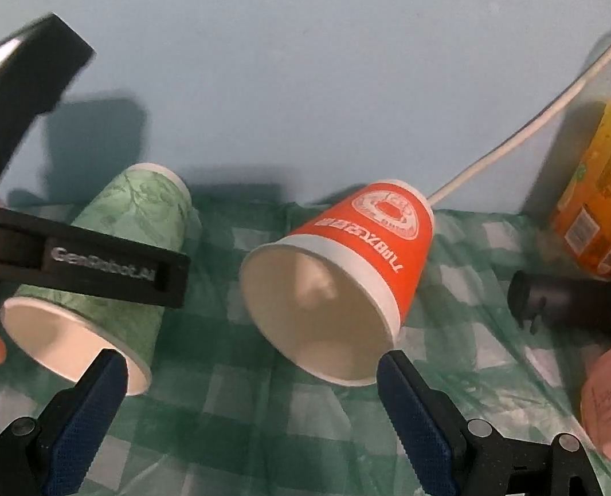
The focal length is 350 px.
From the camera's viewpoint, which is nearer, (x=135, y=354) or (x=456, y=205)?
(x=135, y=354)

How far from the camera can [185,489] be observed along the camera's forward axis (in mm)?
141

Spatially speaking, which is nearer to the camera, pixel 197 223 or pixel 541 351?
pixel 541 351

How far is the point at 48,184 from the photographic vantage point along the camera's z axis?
25.3cm

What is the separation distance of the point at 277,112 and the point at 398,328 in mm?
160

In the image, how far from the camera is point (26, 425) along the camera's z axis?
0.183 feet

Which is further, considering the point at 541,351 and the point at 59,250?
the point at 541,351

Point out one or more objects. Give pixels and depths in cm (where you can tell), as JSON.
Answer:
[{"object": "green checked cloth", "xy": [267, 462], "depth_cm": 15.6}, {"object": "orange cup", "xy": [341, 279]}]

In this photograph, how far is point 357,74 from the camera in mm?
206

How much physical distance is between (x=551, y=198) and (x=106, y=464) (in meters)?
0.400

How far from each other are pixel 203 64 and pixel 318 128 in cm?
8.9

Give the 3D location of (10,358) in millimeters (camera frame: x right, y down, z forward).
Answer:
(-196, 75, 168)

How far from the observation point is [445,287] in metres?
0.231

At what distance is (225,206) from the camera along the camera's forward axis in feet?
0.892

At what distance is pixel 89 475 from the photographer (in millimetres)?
135

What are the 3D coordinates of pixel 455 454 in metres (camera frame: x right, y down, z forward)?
(0.036, 0.046, 0.066)

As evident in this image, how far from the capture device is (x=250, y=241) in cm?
25.2

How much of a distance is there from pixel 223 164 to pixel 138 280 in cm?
16.2
